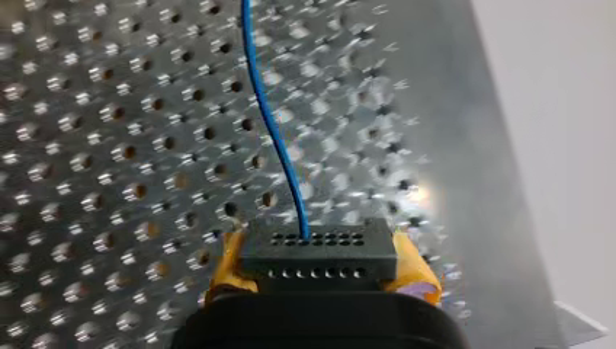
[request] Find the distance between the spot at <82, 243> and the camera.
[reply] about 211 millimetres
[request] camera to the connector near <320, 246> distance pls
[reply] about 114 millimetres
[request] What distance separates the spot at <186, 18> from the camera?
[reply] about 217 millimetres
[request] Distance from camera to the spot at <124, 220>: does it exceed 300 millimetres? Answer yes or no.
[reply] no
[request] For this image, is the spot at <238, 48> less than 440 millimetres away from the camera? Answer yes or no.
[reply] yes
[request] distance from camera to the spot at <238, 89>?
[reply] about 219 millimetres
